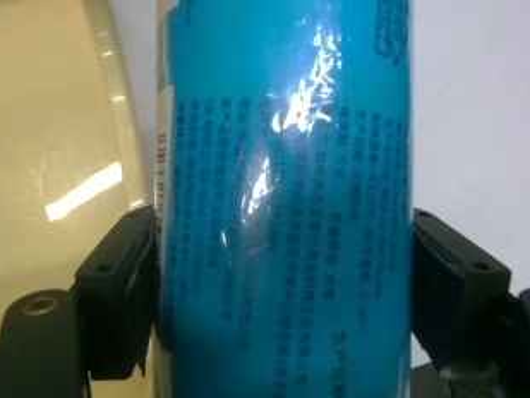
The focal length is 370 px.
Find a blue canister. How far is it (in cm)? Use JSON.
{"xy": [287, 206], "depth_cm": 6.6}
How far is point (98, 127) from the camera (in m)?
0.314
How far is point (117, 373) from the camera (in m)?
0.074
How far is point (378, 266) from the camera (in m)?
0.070
